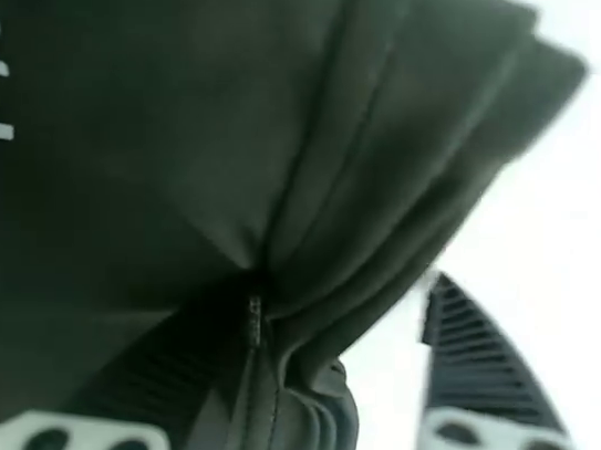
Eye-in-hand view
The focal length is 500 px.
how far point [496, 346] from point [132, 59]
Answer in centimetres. 8.8 centimetres.
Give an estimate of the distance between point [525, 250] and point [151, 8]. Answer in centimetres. 9.2 centimetres.
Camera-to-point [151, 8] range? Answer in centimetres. 8.5 centimetres.
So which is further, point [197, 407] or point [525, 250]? Point [525, 250].
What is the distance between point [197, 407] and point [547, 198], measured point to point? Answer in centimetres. 8.1 centimetres.
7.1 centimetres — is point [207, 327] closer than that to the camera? No.
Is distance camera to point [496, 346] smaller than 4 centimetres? No.
